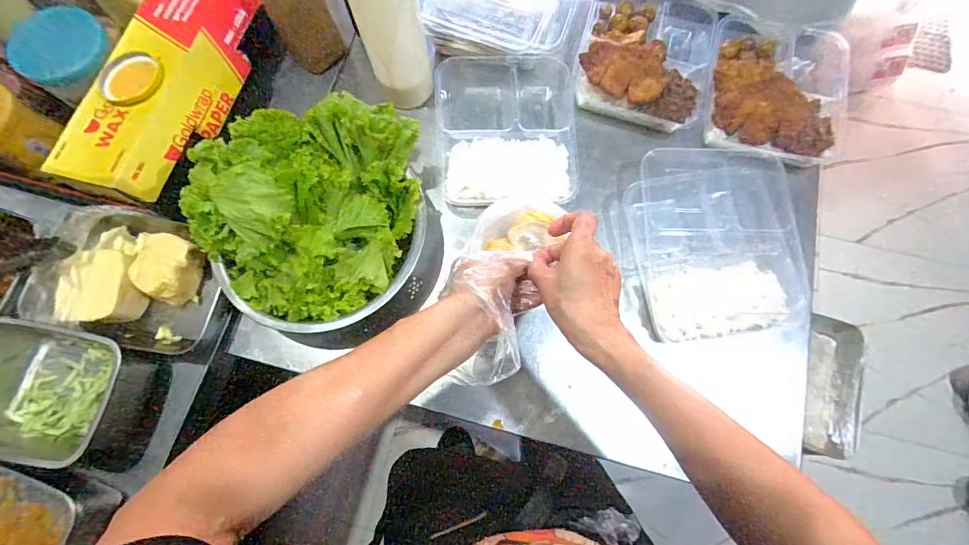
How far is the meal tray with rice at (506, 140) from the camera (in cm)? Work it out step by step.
Edge pixels: (483, 57), (483, 206)
Real span ≈ 20.6 cm
Span in pixels = 206 - 57 = 149 px
Focal length ≈ 420 px
Depth = focal length · real span / span in pixels = 420 · 20.6 / 149 = 58.1 cm
